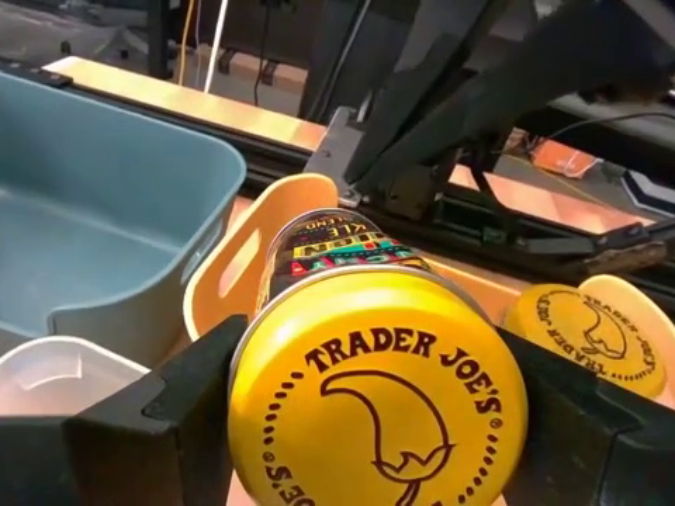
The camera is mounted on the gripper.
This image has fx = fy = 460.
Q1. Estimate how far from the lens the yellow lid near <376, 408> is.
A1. That's 0.069 m.

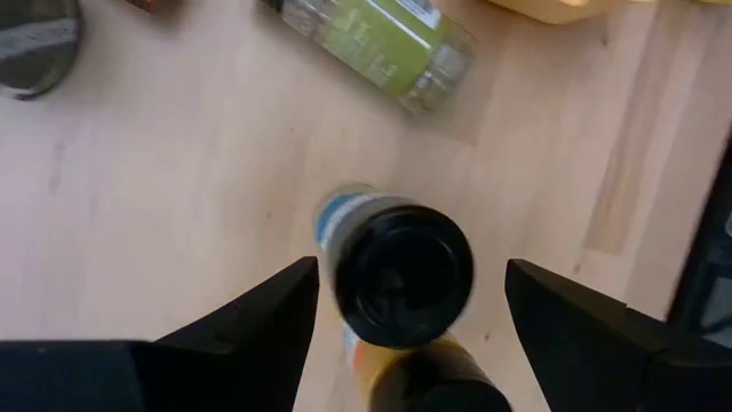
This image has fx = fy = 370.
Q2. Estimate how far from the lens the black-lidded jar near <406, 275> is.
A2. That's 0.110 m.

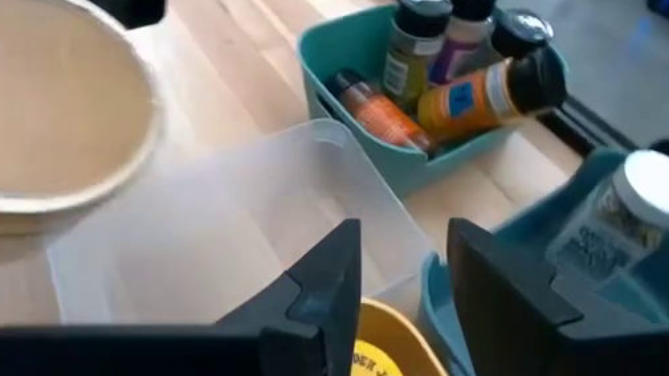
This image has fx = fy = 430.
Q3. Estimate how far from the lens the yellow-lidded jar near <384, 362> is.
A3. That's 0.172 m.

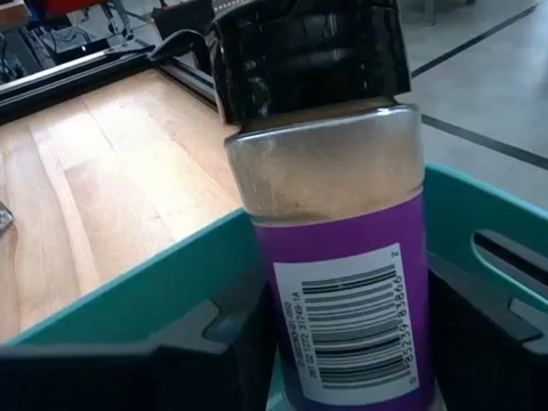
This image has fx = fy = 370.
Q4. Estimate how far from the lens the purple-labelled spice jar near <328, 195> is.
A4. That's 0.069 m.

